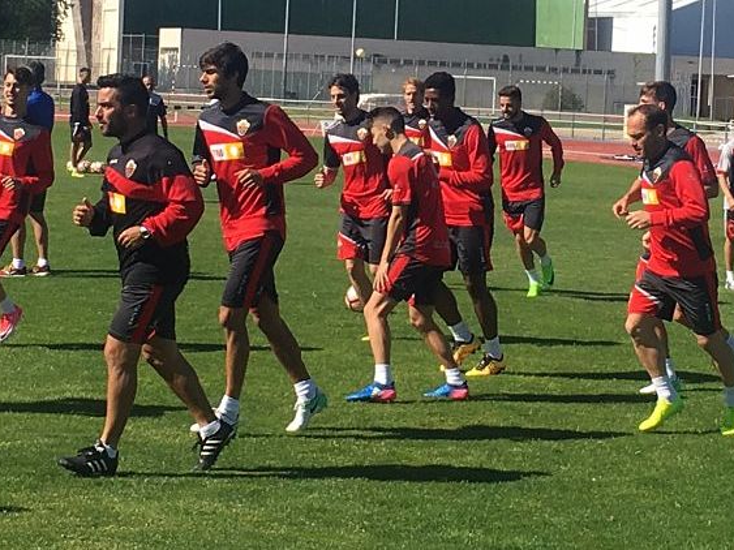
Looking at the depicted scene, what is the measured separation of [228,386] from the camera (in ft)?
30.1

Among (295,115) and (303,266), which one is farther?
(295,115)

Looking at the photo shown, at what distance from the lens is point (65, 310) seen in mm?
14792

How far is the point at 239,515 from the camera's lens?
7.67 meters

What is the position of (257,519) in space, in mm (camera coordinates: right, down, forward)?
(-501, 1119, 7611)

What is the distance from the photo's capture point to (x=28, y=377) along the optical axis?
1132 centimetres

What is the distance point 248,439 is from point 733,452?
2.75 m

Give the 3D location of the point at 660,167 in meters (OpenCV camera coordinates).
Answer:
(1.70, -0.62, 9.66)

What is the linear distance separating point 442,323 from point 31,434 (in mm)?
5749

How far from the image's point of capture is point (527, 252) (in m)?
17.0

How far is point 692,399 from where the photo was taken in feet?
36.7

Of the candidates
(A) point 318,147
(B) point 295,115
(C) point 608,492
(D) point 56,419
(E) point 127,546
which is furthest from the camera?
(B) point 295,115

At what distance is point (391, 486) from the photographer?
8.38 meters

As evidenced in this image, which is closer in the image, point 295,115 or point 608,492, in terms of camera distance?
point 608,492

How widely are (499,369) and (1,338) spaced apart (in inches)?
150

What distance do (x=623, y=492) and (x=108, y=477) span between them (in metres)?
2.59

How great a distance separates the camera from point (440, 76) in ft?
38.6

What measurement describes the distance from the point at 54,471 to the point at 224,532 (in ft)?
4.82

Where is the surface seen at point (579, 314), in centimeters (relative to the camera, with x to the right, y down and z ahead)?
(198, 37, 1554)

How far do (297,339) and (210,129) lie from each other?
4.21 metres

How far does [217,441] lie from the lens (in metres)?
8.58

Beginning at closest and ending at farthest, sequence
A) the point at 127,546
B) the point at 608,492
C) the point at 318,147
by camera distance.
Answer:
the point at 127,546 → the point at 608,492 → the point at 318,147
